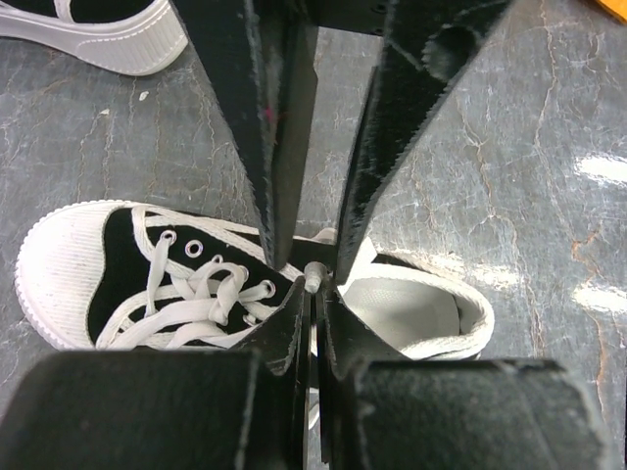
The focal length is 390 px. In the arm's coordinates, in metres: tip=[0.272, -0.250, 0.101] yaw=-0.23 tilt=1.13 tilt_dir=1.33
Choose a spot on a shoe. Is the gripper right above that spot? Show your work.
Shoe: pixel (133, 36)
Spot straight below the gripper: (311, 303)
Gap right in the image ≈ -0.106 m
Gap up in the image ≈ 0.151 m
Image right, in the arm's axes = (cos(yaw), sin(yaw)) = (cos(-0.23), sin(-0.23)) = (0.974, -0.228)
Image up, in the arm's axes = (-sin(yaw), cos(yaw)) = (0.228, 0.974)
Move = gap right × image right + gap up × image up = -0.106 × (0.974, -0.228) + 0.151 × (0.228, 0.974) = (-0.069, 0.171) m
Goal = tip + move = (0.272, -0.250) + (-0.069, 0.171) = (0.203, -0.079) m
Length of the move = √((-0.069)² + 0.171²) = 0.184 m
Lined up (within 0.02 m)? 0.184 ≥ 0.02, so no
